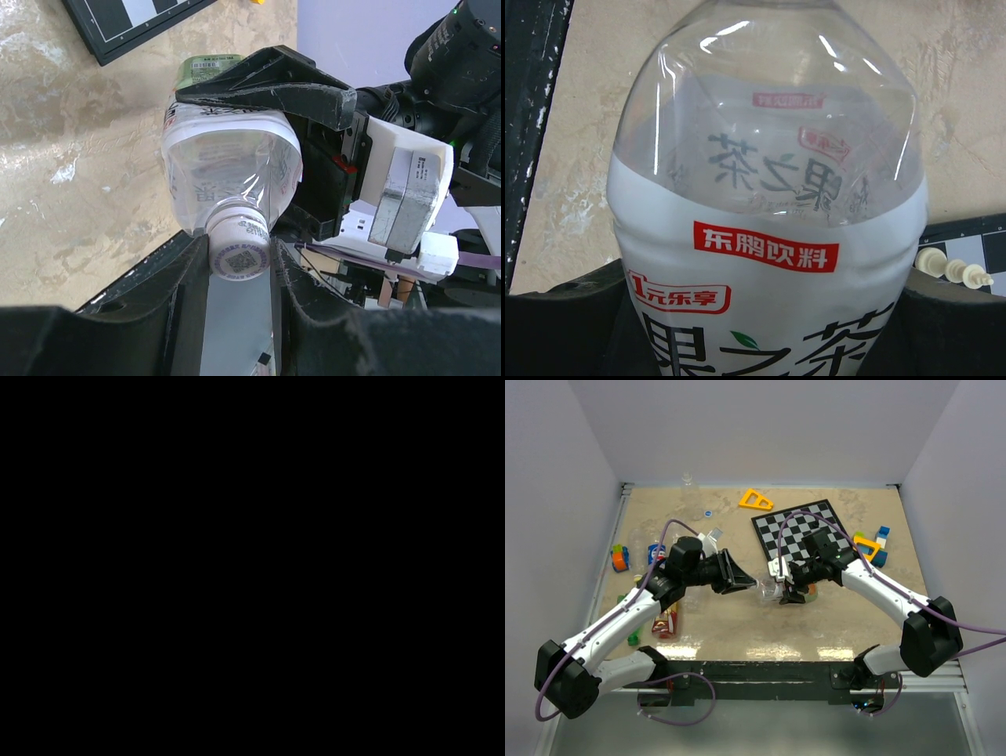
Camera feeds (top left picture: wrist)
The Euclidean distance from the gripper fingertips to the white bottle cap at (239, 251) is 1.3 centimeters.
